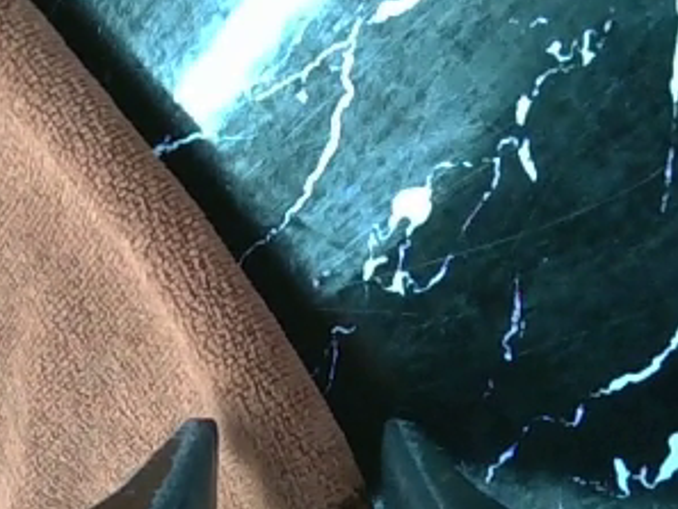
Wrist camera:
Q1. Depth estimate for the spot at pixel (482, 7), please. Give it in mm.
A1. That's 127mm.

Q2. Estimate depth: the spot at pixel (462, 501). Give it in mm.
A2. Roughly 103mm.

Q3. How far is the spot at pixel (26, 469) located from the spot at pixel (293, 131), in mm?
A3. About 103mm apart.

